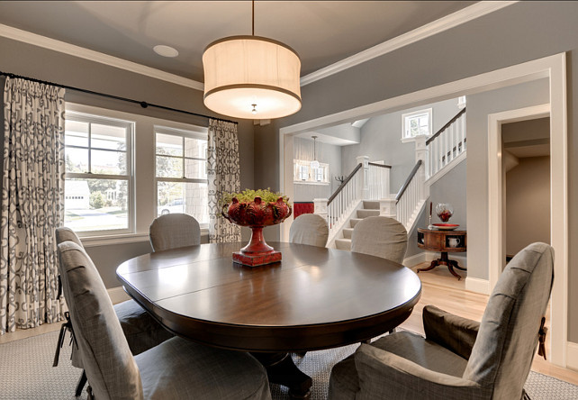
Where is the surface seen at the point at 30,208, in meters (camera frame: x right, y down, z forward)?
(-2.37, 0.08, 2.74)

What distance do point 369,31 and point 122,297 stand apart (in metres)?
3.78

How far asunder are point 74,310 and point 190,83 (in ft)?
12.0

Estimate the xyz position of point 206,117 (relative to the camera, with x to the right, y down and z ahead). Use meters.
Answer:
(-1.12, -1.12, 4.05)

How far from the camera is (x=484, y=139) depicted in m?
3.70

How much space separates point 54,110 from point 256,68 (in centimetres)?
244

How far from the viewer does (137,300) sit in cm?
135

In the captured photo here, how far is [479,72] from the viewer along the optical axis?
95.8 inches

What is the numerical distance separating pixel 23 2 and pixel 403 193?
17.5ft

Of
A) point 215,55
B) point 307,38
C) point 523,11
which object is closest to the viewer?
point 215,55

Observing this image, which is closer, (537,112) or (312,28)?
(312,28)

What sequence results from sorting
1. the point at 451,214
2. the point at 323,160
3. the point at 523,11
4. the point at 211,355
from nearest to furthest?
the point at 211,355, the point at 523,11, the point at 451,214, the point at 323,160

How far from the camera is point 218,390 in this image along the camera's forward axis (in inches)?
41.8

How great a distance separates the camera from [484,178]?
3.70 m

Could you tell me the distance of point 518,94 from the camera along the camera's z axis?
11.1ft

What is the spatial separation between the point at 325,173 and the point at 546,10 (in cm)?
704

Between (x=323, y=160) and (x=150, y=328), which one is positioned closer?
(x=150, y=328)

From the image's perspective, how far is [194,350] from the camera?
1255mm

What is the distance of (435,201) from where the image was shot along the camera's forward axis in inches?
212

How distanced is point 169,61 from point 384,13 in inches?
91.6

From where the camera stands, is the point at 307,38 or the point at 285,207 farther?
the point at 307,38

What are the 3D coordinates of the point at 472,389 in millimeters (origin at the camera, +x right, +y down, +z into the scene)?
(539, 557, 879)

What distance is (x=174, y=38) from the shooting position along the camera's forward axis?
287 cm
